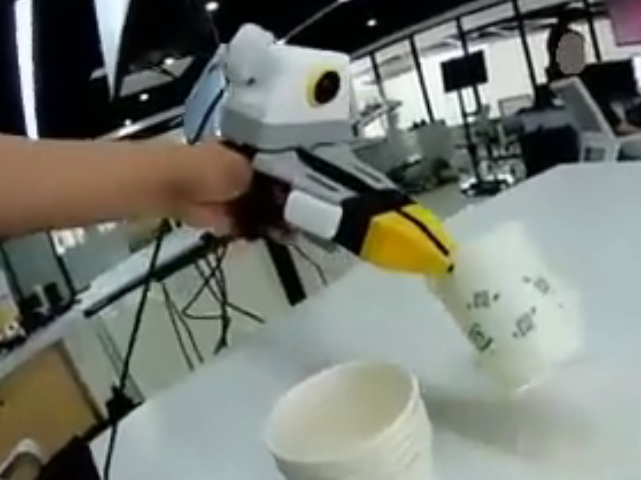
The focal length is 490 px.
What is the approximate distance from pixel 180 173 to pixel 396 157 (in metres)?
5.24

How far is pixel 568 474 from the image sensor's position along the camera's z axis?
233mm

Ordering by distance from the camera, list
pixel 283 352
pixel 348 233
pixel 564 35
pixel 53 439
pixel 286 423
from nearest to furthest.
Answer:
pixel 286 423 → pixel 348 233 → pixel 283 352 → pixel 53 439 → pixel 564 35

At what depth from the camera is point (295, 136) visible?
306 millimetres

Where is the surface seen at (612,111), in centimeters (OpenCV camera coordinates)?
(131.8, -67.0, 193.9)

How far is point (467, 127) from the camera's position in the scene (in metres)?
5.03

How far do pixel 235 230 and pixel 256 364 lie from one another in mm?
278

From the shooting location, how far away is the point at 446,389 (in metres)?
0.37

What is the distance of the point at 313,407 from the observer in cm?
22.8

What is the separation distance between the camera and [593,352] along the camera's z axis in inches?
13.33

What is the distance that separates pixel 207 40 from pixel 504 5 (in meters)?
5.50

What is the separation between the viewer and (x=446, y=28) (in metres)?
5.43

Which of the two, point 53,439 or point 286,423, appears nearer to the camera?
point 286,423

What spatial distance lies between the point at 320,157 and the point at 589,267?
1.198 ft

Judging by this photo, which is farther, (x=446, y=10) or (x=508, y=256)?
(x=446, y=10)

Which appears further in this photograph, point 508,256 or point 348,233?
point 348,233

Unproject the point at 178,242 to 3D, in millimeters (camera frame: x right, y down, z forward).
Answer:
(-217, -3, 713)

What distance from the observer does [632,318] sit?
364mm

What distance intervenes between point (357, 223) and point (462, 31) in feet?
19.16

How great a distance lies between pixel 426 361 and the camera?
1.407ft

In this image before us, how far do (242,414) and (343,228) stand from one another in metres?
0.28

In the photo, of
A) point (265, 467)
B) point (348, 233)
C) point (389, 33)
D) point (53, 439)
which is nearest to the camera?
point (348, 233)

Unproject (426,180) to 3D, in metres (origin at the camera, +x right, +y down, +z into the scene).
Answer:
(1.170, -0.687, 5.383)
